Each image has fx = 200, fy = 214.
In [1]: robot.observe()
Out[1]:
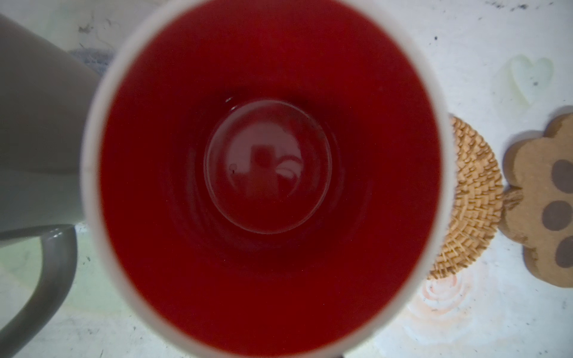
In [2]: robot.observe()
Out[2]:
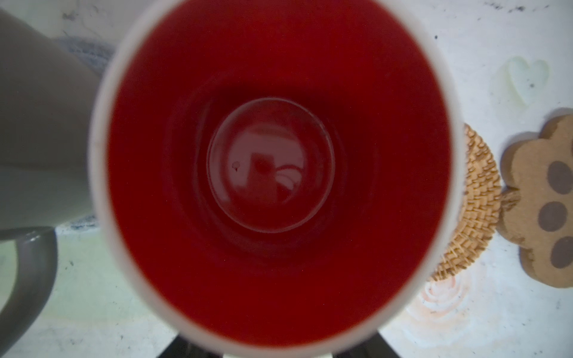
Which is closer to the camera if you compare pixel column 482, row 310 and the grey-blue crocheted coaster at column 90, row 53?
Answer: The grey-blue crocheted coaster at column 90, row 53.
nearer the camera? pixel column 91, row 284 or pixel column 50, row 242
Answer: Pixel column 50, row 242.
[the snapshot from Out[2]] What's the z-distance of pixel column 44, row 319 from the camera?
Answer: 12.1 centimetres.
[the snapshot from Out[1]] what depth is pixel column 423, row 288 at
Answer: 14.4 centimetres.
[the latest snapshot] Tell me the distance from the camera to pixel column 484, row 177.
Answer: 14.1 centimetres.
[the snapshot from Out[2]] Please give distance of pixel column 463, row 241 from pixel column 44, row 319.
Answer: 27.3 centimetres.
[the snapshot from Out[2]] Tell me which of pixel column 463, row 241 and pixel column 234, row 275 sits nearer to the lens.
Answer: Pixel column 234, row 275.
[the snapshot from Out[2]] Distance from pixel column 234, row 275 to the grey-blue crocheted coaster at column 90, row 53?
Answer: 15.0 centimetres.
